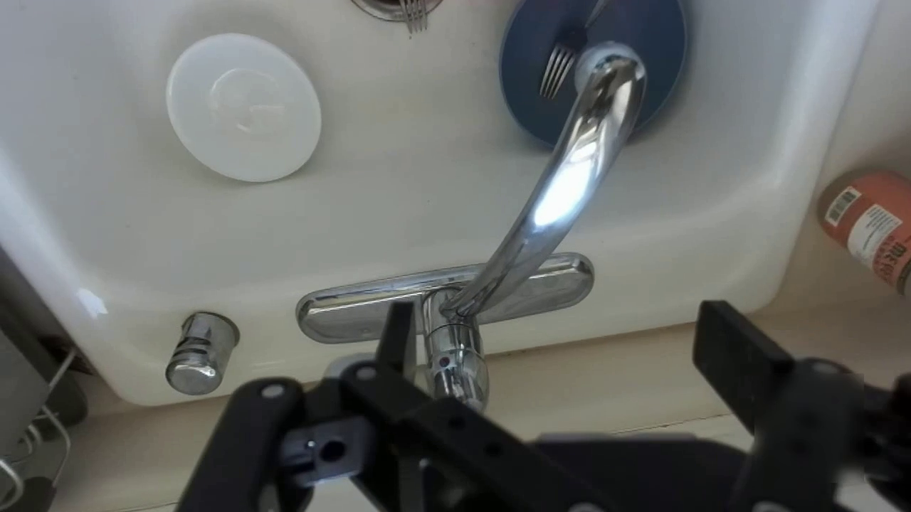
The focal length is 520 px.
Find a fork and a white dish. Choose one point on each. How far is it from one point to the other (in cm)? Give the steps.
Fork: at (413, 22), depth ≈ 50.3 cm
White dish: at (245, 116), depth ≈ 49.7 cm
Gap in the image plane ≈ 18.4 cm
Depth gap = 50.3 - 49.7 = 0.6 cm
Total distance = sqrt(gap in the image plane^2 + depth gap^2) = sqrt(18.4^2 + 0.6^2) = 18.4 cm
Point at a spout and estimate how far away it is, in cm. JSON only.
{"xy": [606, 109], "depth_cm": 21.3}
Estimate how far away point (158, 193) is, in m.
0.481
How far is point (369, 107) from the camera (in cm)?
53.4
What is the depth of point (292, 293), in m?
0.432
